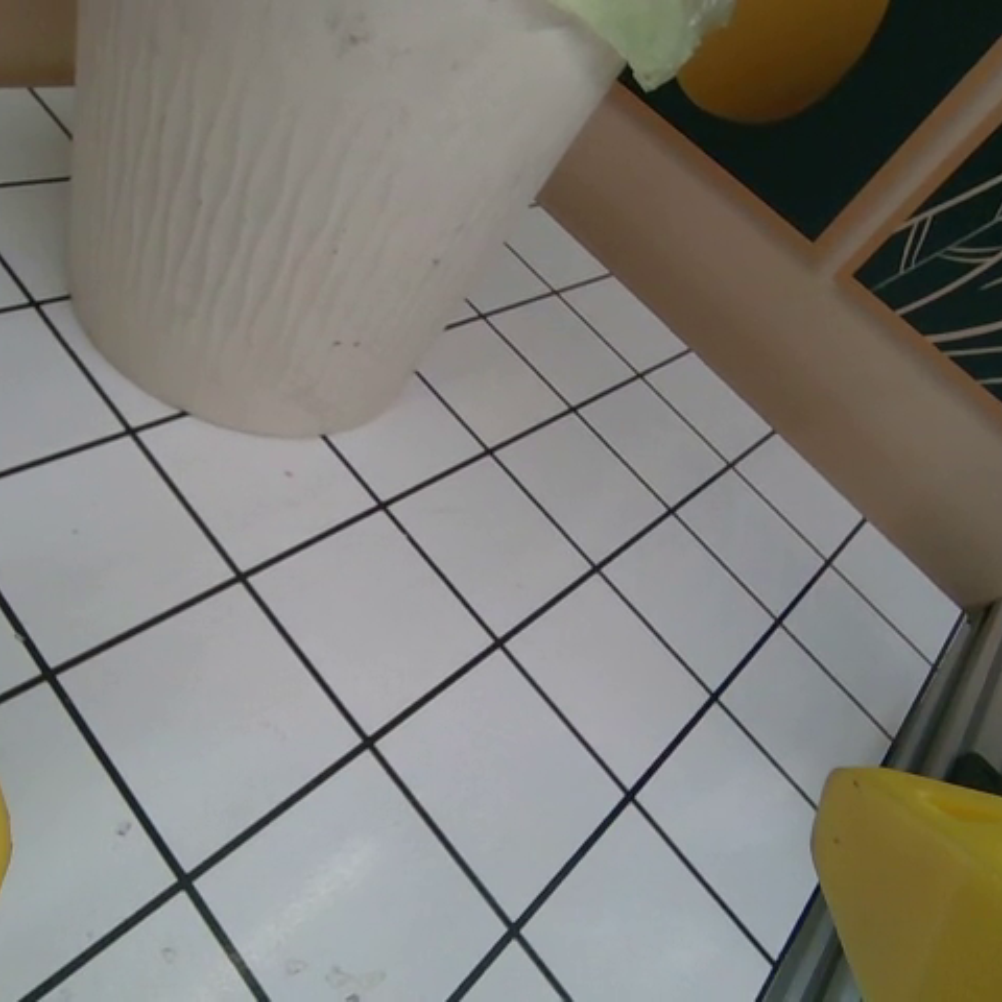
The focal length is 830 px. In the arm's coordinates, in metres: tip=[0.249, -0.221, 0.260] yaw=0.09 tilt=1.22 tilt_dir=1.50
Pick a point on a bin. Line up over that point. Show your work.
Bin: pixel (322, 209)
Going straight down, the gripper lands: below the image
Gap right in the image ~ 0.000 m
Gap up in the image ~ 0.280 m
Image right, in the arm's axes = (cos(yaw), sin(yaw)) = (cos(0.09), sin(0.09)) = (0.996, 0.090)
Image up, in the arm's axes = (-sin(yaw), cos(yaw)) = (-0.090, 0.996)
Move = gap right * image right + gap up * image up = 0.000 * (0.996, 0.090) + 0.280 * (-0.090, 0.996) = (-0.025, 0.279) m
Goal = tip + move = (0.249, -0.221) + (-0.025, 0.279) = (0.224, 0.058) m
Length of the move = sqrt((-0.025)**2 + 0.279**2) = 0.280 m
Already lined up (within 0.02 m)? 0.280 >= 0.02, so no
